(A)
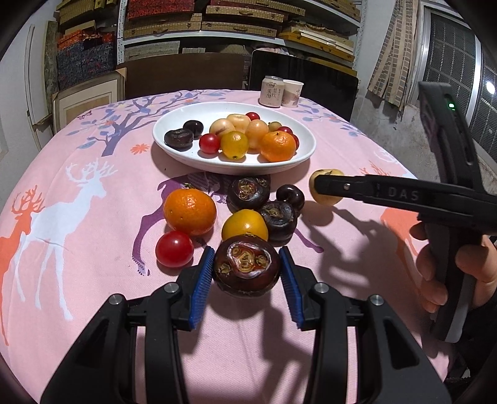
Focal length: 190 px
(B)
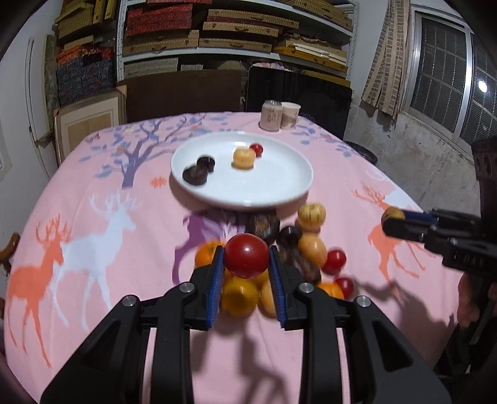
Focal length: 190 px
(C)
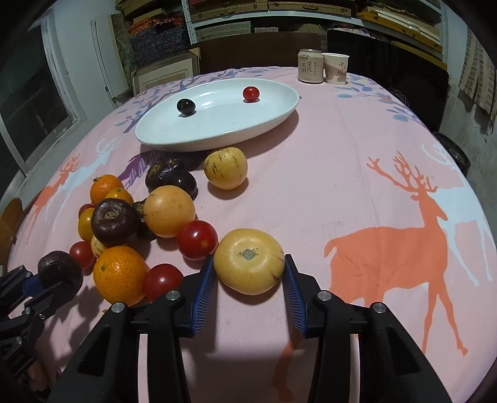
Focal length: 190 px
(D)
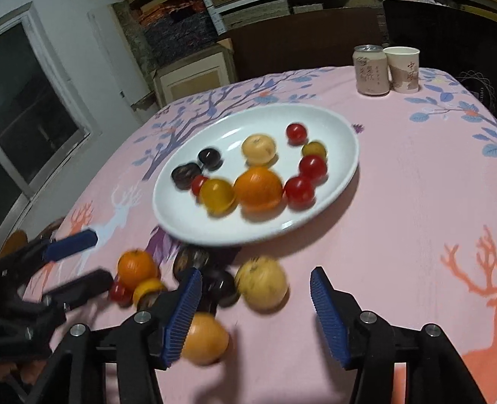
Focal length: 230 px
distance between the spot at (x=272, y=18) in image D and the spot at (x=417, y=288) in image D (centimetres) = 138.9
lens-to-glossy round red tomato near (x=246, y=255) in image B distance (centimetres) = 10.6
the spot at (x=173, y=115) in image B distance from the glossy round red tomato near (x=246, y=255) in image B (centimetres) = 136.0
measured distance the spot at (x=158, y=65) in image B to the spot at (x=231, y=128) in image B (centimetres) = 102.0
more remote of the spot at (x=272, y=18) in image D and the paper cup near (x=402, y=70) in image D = spot at (x=272, y=18) in image D
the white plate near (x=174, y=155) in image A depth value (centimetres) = 21.2
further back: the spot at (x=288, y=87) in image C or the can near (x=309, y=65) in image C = can near (x=309, y=65) in image C
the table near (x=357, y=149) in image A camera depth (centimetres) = 36.1
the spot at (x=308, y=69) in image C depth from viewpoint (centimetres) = 34.8
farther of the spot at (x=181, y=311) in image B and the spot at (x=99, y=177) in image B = spot at (x=99, y=177) in image B
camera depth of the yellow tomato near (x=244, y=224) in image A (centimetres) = 14.3
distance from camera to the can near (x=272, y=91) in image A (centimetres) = 46.2
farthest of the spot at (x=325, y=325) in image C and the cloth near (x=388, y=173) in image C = cloth near (x=388, y=173) in image C
